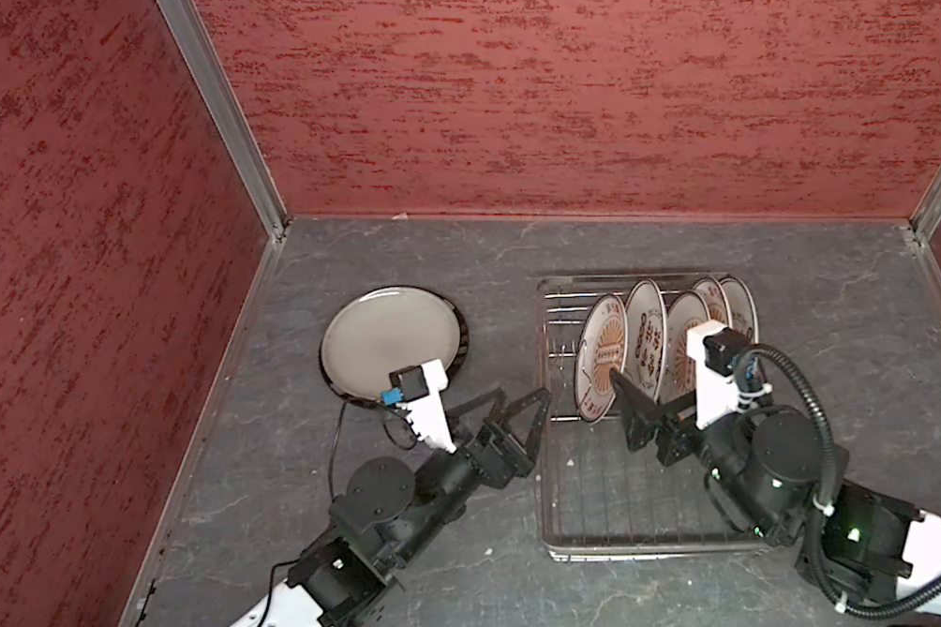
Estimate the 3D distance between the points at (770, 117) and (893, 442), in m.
0.54
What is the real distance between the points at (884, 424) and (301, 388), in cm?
86.5
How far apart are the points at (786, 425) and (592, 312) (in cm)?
49.9
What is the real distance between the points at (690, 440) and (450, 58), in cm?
68.9
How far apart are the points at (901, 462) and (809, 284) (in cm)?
33.3
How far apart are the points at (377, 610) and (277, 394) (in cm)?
50.9
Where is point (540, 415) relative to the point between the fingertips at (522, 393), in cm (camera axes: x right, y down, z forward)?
2.2, 1.4, -5.3
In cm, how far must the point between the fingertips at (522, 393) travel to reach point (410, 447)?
13.4
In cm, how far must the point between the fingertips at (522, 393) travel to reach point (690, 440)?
20.0
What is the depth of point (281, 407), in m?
1.00
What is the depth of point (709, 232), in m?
1.24
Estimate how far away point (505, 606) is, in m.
0.82
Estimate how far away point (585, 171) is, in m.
1.20
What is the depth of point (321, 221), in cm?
125.4
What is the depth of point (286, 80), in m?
1.06
